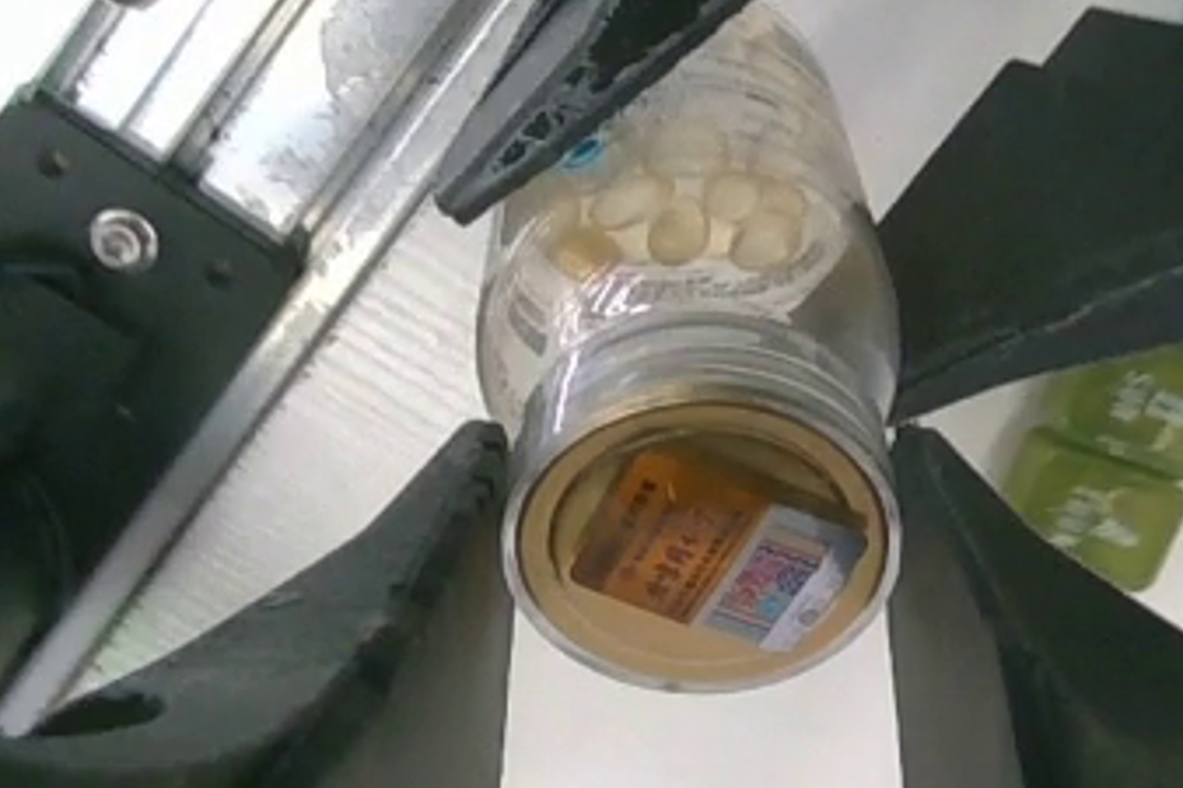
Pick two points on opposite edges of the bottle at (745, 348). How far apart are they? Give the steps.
True span ≈ 4.7 cm
Edges: (485, 382), (894, 329)
Span in pixels = √((894 − 485)² + (382 − 329)²) = 412 px
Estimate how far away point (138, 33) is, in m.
0.287
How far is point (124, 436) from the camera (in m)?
0.306
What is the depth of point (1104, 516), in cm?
31.0
